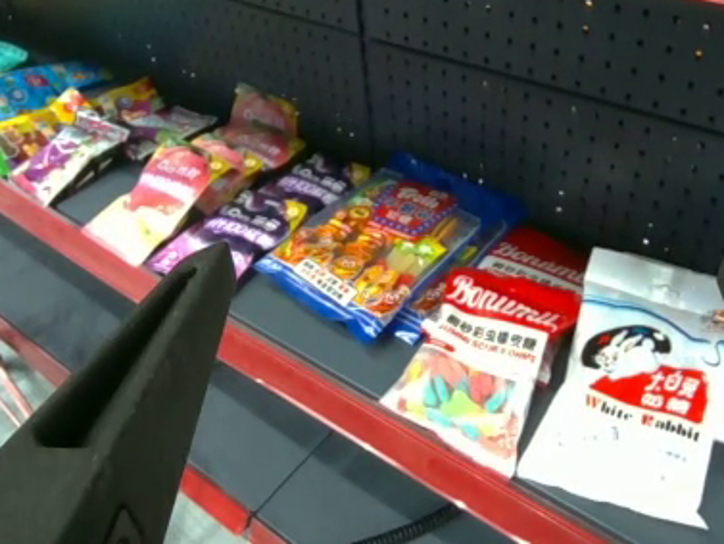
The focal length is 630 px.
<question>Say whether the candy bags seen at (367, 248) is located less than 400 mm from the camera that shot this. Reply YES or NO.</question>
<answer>NO</answer>
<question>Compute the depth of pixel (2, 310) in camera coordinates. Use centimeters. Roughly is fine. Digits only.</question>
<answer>127</answer>
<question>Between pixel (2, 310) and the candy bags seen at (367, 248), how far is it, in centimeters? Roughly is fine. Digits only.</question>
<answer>93</answer>
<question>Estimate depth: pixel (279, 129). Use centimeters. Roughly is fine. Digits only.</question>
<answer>89</answer>
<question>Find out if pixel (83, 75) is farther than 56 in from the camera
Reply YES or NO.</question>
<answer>NO</answer>
